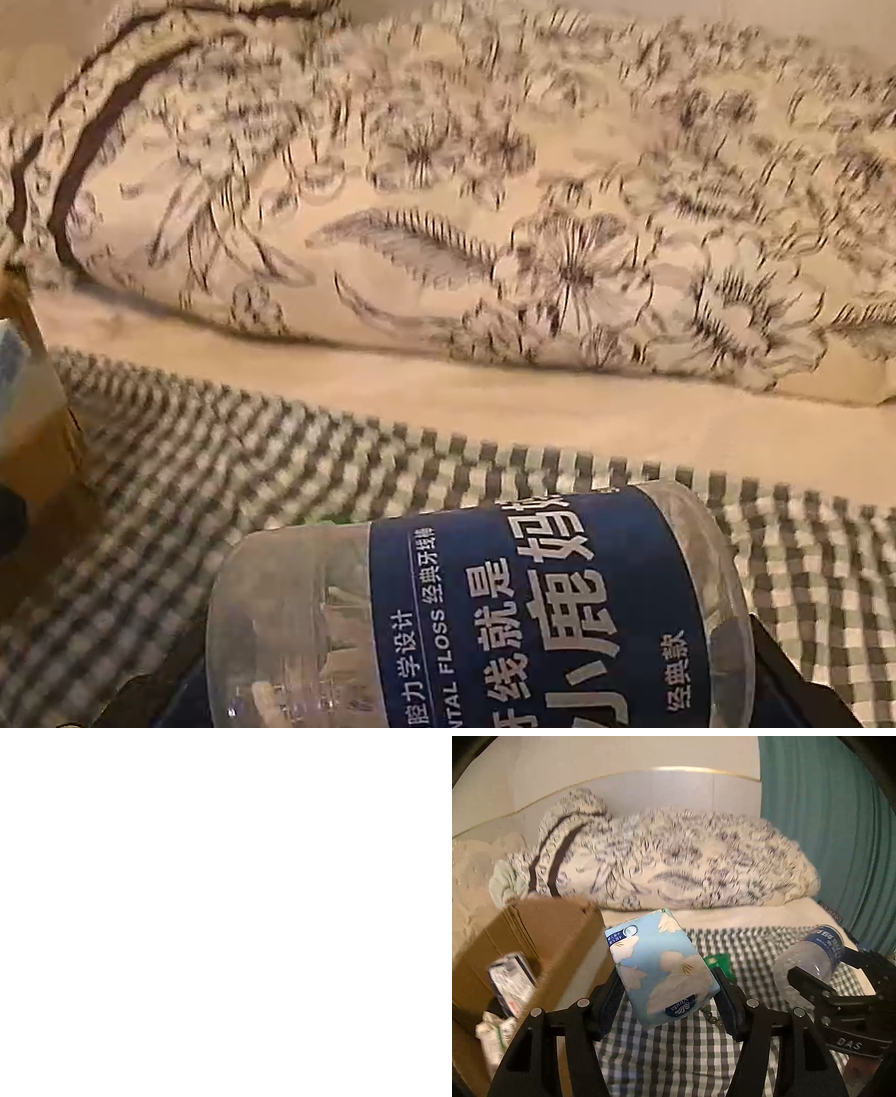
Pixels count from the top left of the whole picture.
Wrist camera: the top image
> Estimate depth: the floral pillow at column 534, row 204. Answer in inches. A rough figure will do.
16
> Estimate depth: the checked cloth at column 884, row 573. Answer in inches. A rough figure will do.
9
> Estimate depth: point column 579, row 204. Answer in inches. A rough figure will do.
16
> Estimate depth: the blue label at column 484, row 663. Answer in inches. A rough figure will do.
3
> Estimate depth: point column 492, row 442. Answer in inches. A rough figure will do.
14
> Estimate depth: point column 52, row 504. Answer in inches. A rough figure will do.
11
